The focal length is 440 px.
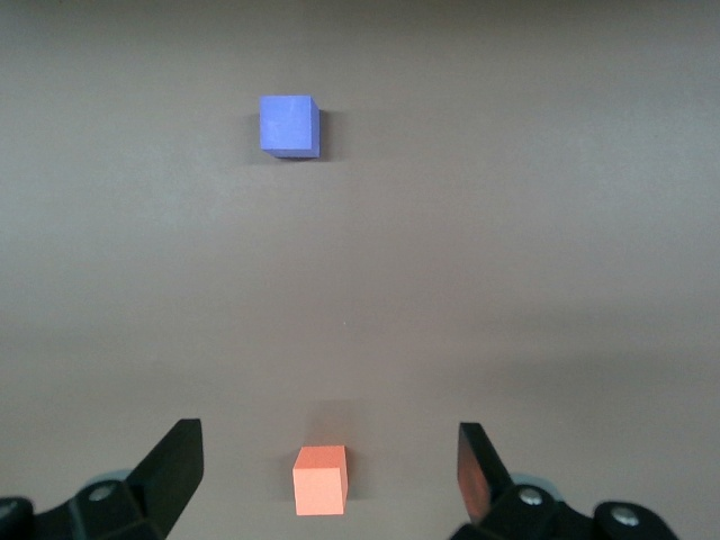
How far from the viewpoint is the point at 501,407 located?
587 millimetres

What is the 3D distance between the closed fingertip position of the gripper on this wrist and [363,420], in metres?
0.46

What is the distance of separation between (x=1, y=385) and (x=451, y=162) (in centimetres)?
69.9

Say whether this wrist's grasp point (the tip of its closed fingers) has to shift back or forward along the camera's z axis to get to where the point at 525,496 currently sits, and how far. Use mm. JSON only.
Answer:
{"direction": "back", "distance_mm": 60}

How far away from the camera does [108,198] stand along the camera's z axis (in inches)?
22.84

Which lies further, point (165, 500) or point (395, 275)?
point (395, 275)

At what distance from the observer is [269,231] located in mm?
575

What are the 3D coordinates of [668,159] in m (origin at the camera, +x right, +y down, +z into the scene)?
(0.385, -0.142, 0.542)

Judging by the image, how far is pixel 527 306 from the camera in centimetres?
57.1

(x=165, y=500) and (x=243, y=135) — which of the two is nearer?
(x=165, y=500)

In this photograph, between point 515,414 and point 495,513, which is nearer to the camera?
point 495,513

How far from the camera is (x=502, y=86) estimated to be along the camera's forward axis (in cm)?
54.2

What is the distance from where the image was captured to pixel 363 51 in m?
0.55

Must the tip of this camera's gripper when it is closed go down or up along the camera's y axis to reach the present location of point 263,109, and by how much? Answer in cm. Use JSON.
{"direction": "up", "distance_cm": 24.6}

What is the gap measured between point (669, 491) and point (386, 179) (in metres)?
0.57

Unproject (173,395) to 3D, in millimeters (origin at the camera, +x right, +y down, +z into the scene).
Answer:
(-265, 173, 607)

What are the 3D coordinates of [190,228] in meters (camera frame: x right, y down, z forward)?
(-0.230, -0.057, 0.580)

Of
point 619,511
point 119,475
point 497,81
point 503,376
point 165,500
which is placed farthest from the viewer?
point 119,475

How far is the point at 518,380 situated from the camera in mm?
582

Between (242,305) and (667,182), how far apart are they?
572 millimetres

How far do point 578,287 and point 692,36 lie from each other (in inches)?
13.03

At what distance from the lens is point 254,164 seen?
56.6 cm

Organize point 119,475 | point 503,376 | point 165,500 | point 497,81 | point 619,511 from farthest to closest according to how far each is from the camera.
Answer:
point 119,475 → point 503,376 → point 497,81 → point 165,500 → point 619,511

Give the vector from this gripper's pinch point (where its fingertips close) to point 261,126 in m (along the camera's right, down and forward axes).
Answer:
(-0.106, -0.228, 0.338)

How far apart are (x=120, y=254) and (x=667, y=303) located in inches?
28.70

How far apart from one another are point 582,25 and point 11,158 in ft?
2.49

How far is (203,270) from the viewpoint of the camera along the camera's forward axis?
1.920 ft
